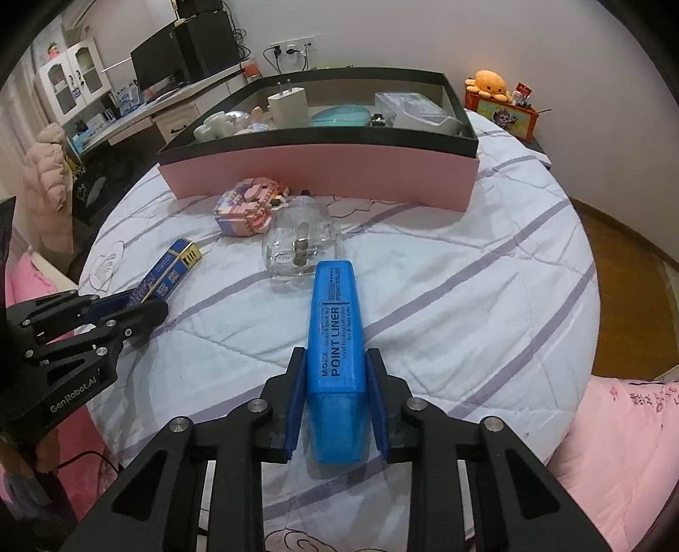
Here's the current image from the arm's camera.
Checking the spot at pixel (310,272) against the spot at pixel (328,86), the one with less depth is the spot at pixel (310,272).
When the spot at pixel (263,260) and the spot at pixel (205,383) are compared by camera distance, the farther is the spot at pixel (263,260).
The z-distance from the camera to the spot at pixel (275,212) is 173 millimetres.
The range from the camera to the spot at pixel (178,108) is 781 millimetres.
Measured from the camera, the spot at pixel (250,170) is 186 millimetres away.
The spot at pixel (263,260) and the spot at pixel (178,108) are 1177 millimetres apart.
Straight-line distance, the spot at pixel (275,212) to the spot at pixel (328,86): 266 millimetres.
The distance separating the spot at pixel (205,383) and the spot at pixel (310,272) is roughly 88 millimetres.
